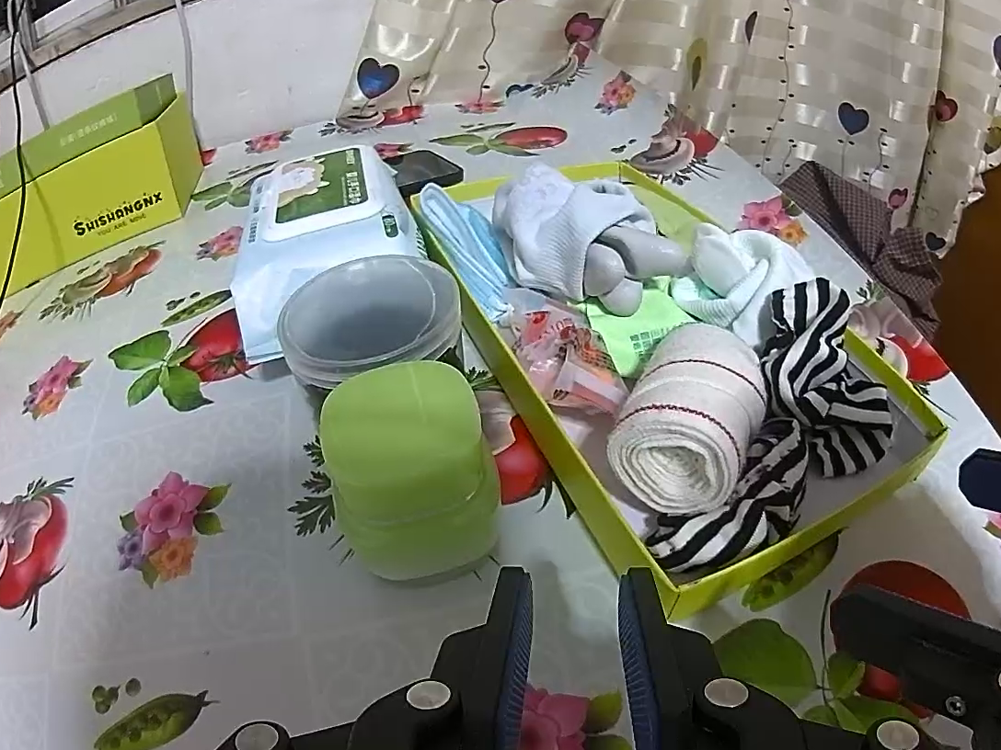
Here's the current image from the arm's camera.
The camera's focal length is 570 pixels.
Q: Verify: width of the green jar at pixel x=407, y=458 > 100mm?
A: no
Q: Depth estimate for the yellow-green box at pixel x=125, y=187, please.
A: about 334mm
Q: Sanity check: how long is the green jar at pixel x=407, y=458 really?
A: about 68mm
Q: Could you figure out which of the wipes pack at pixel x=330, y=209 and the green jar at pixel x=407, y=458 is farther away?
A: the wipes pack
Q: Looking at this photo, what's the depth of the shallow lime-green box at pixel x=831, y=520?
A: about 181mm
